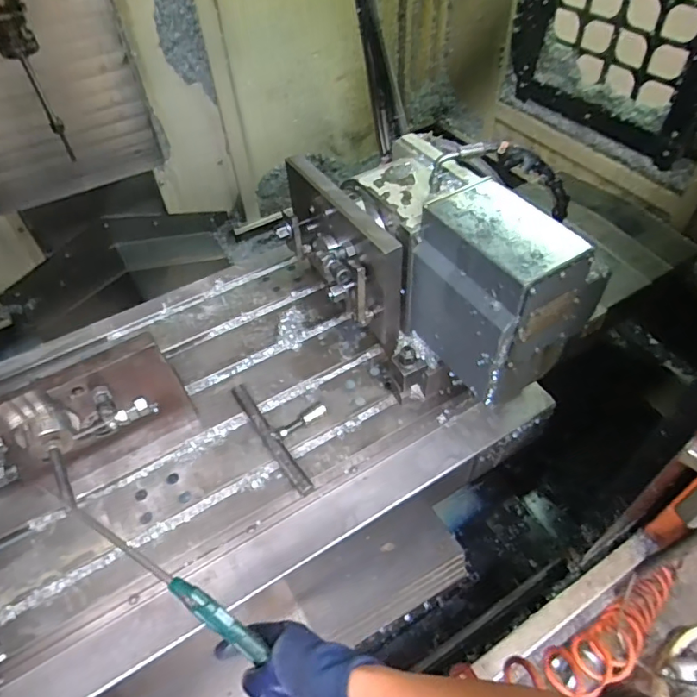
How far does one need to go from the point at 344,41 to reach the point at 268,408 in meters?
1.214

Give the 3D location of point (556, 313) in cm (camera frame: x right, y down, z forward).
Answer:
(26.6, -4.5, 65.8)

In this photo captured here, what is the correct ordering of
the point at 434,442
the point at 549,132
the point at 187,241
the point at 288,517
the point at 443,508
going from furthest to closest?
the point at 187,241
the point at 549,132
the point at 443,508
the point at 434,442
the point at 288,517

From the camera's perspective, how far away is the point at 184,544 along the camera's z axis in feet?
2.466

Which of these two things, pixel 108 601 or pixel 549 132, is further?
pixel 549 132

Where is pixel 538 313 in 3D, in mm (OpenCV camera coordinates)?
(229, -42, 623)

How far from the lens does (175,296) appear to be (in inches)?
41.87

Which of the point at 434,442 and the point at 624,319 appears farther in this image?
the point at 624,319

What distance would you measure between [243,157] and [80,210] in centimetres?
48.5

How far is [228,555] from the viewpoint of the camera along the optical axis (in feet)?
2.600

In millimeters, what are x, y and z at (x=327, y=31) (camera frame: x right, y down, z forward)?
(-61, -917, 1494)

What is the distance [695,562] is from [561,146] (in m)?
1.178

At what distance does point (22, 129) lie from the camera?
118.5 centimetres

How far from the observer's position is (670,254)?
1.152 metres

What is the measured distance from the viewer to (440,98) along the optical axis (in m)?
1.772

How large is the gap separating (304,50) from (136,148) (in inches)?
22.68

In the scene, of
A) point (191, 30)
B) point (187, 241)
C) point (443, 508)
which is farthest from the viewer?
point (187, 241)

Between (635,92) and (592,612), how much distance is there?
1160 millimetres

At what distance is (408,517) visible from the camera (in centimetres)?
100.9

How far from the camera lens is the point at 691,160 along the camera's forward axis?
1223 mm

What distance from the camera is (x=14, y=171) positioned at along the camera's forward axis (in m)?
1.240

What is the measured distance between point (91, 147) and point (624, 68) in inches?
50.82

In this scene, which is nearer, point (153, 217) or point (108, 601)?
point (108, 601)
